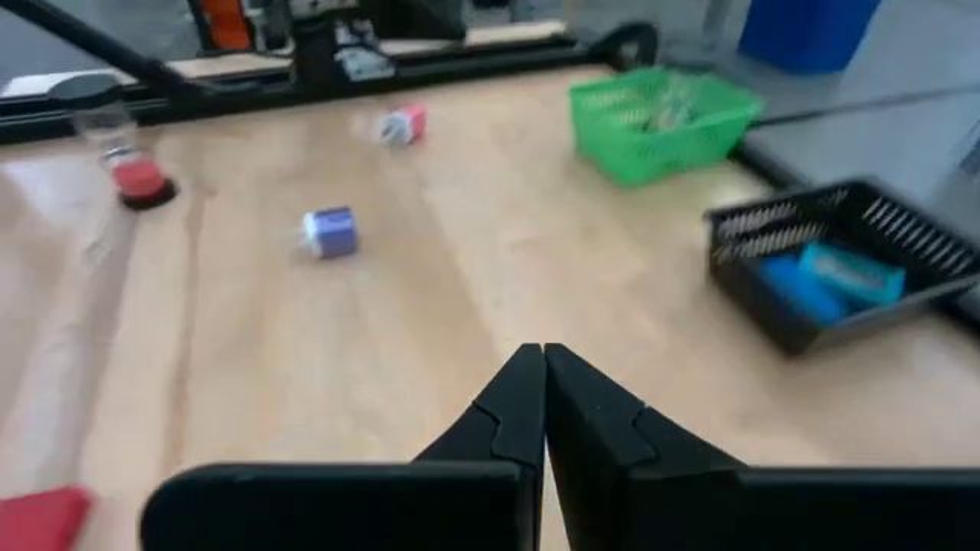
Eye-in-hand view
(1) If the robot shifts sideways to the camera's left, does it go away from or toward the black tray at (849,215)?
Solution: away from
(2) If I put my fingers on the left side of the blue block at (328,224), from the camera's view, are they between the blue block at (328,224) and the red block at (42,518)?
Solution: yes
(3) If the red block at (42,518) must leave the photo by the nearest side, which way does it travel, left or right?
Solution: left
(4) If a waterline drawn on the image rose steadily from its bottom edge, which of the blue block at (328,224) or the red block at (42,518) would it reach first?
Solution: the red block
